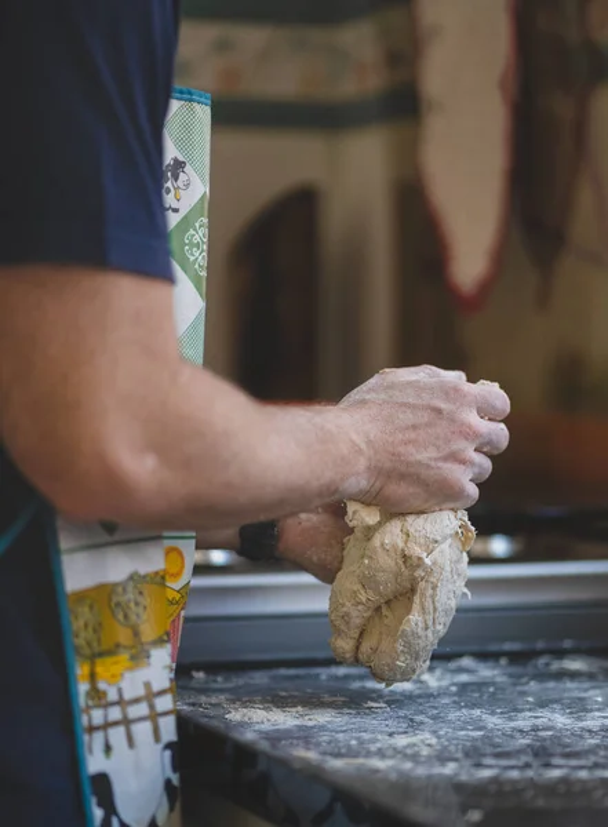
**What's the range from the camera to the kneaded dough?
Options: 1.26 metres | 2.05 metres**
2.05 metres

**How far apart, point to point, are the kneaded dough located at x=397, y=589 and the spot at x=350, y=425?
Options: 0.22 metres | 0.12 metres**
0.22 metres

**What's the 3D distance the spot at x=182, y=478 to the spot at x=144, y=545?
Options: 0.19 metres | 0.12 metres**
0.12 metres

